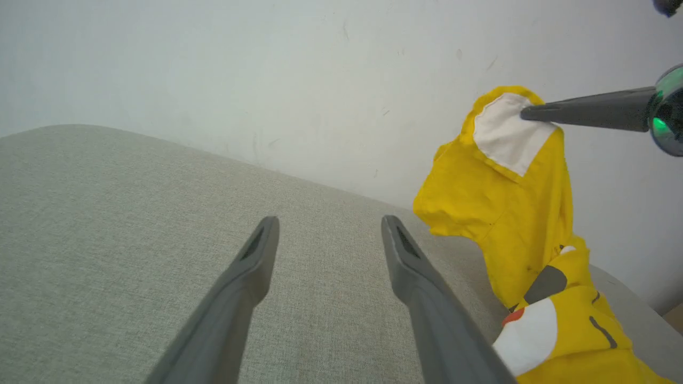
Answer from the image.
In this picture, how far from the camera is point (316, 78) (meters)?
Its depth is about 0.482 meters.

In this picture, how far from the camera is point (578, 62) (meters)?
Its depth is about 0.455 meters.

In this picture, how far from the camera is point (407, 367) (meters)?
Its depth is about 0.199 meters.

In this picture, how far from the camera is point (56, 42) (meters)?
Its depth is about 0.456 meters.

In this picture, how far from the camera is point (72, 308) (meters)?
Its depth is about 0.164 meters.

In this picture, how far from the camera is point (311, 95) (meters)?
Its depth is about 0.499 meters.

